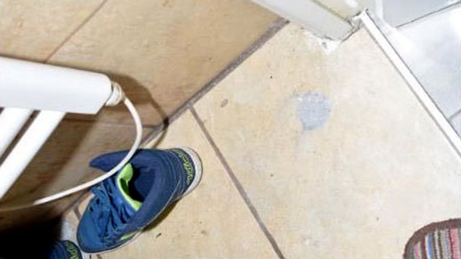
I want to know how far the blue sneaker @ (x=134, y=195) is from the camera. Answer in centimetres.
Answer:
It's about 151.3 centimetres away.
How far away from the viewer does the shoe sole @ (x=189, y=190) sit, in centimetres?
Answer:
Looks like 156.6 centimetres.
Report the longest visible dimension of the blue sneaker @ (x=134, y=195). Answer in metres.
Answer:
close to 0.260 metres
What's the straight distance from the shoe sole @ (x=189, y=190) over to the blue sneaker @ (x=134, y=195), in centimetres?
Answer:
Best guess: 11.2 centimetres.
